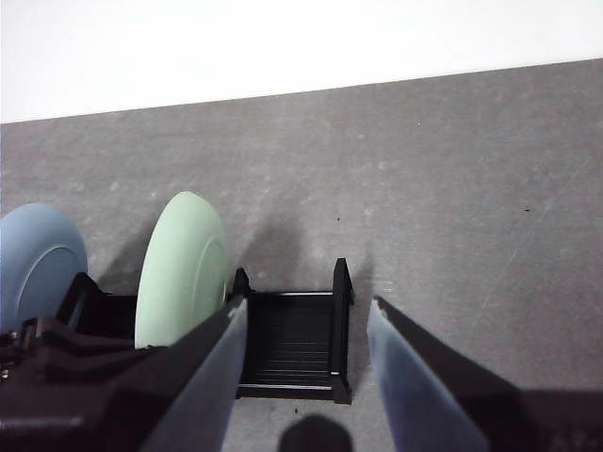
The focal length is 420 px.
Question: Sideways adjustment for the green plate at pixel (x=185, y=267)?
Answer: Something like 3.9 in to the left.

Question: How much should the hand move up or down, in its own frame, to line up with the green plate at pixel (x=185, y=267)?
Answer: Move 3.3 in down.

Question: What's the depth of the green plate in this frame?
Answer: Around 13.5 in.

